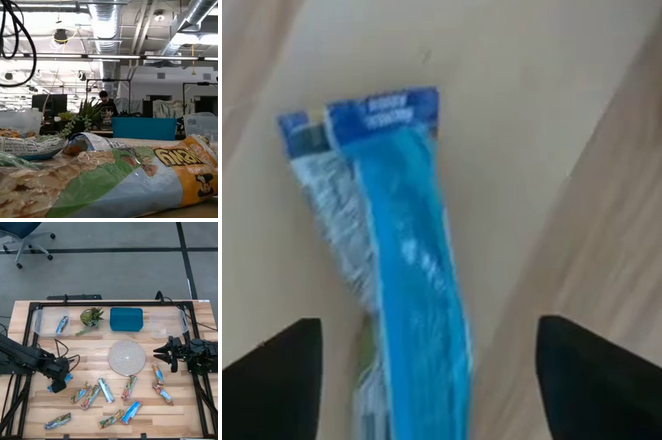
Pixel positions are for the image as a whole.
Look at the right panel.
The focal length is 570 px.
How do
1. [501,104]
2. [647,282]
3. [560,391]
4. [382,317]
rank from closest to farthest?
[560,391], [382,317], [501,104], [647,282]

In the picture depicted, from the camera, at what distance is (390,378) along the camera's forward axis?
0.462ft

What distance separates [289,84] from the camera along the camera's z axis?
0.484 feet

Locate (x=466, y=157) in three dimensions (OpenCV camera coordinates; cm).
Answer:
(0.6, -1.7, 16.3)

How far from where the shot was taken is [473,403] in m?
0.179

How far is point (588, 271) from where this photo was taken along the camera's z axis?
18.0cm

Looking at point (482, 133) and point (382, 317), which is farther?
point (482, 133)

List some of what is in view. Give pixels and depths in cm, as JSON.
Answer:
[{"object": "blue bar", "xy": [395, 276], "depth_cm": 13.8}]

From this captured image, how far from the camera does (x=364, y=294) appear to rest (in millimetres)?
139

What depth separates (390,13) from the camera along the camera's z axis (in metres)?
0.151

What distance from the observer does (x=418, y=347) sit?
143 millimetres

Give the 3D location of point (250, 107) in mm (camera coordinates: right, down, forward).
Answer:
(-50, -29, 146)

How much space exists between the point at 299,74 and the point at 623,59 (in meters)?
0.091

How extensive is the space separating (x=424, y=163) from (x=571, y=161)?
0.159 ft

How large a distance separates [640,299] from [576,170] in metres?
0.048

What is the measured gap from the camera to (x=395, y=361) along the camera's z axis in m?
0.140

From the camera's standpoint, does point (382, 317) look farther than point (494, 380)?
No

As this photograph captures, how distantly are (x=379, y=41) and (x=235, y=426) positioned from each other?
0.114 m
